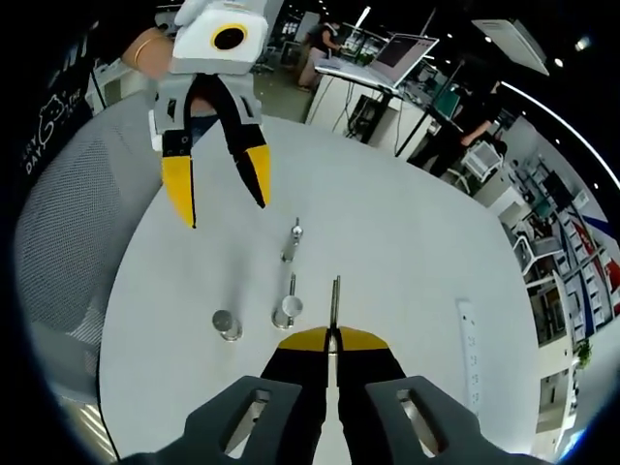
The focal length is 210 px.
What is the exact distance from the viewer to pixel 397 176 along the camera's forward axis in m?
0.503

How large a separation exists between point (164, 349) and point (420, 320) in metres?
0.358

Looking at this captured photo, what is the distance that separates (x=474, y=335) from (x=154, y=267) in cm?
55.6

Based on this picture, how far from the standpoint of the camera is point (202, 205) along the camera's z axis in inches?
10.52

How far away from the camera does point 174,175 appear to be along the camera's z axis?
0.328 feet

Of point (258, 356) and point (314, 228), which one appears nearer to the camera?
point (258, 356)

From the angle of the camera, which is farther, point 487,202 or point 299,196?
point 487,202

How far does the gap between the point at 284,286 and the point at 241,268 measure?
0.058m

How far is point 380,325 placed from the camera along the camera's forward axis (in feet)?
0.850

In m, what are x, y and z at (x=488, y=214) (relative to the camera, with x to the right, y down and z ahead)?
(0.722, -0.097, 0.681)

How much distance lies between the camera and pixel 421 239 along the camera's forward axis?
1.288 feet

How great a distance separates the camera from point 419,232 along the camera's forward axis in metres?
0.404

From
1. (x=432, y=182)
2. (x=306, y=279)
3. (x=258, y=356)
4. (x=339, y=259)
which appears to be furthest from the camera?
(x=432, y=182)

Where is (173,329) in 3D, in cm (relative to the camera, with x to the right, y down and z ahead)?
(-16.8, 10.5, 16.7)

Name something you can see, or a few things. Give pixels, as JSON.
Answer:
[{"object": "mesh office chair", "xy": [68, 243]}, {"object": "cotter pin", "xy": [336, 305]}]

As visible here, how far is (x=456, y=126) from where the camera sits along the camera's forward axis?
1299mm

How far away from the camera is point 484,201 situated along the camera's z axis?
8.172 feet

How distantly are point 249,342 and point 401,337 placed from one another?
206mm
